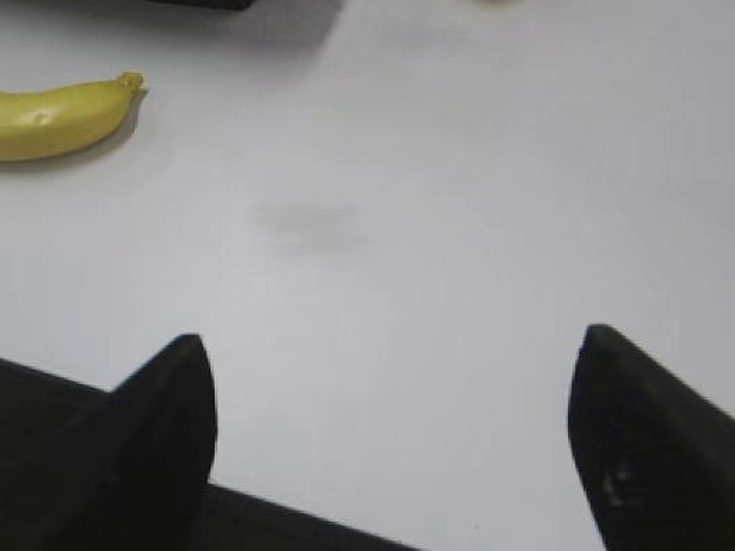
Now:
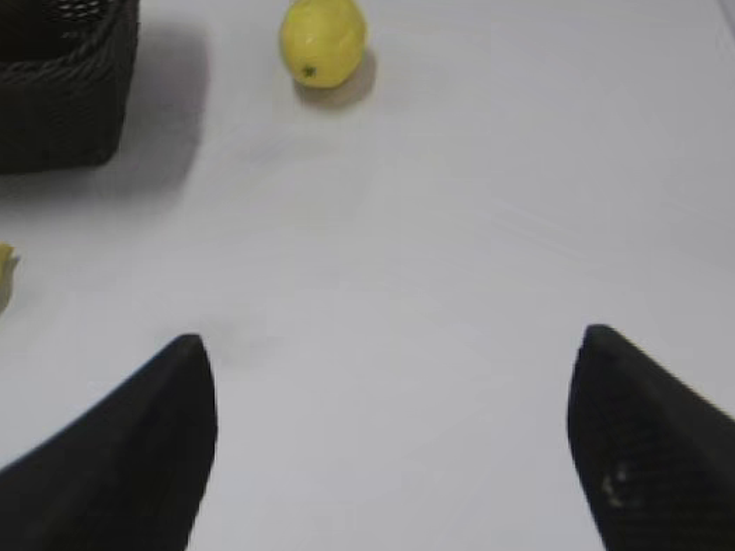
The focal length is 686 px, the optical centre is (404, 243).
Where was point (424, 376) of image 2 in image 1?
[514, 312]
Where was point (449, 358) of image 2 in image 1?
[545, 301]
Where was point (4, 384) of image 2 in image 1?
[116, 214]
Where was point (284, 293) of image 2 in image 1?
[393, 191]
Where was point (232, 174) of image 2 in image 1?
[367, 51]
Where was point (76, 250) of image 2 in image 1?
[202, 96]
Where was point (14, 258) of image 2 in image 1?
[143, 90]
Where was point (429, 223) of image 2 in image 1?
[560, 153]
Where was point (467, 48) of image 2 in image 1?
out of view
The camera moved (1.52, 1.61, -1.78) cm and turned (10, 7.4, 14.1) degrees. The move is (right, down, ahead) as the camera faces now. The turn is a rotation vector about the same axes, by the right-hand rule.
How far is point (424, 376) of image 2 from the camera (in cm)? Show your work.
Same point in image 1: (514, 312)
Lens distortion: small
Corrected for the turn = (514, 312) rotated by (-10, -7.4, -14.1) degrees = (456, 415)
Shift in y = 415 - 376 = 39 px
Pixels from centre = 415 - 243 = 172 px
Depth = (focal length * move down - pixels from centre * move ahead) / shift = (686 * 1.61 - 172 * (-1.78)) / 39 = (1104.46 - (-306.16)) / 39 = 1410.62 / 39 = 36.2 cm
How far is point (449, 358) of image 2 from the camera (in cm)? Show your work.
Same point in image 1: (545, 301)
Lens distortion: small
Corrected for the turn = (545, 301) rotated by (-10, -7.4, -14.1) degrees = (482, 395)
Shift in y = 395 - 358 = 37 px
Pixels from centre = 395 - 243 = 152 px
Depth = (focal length * move down - pixels from centre * move ahead) / shift = (686 * 1.61 - 152 * (-1.78)) / 37 = (1104.46 - (-270.56)) / 37 = 1375.02 / 37 = 37.2 cm
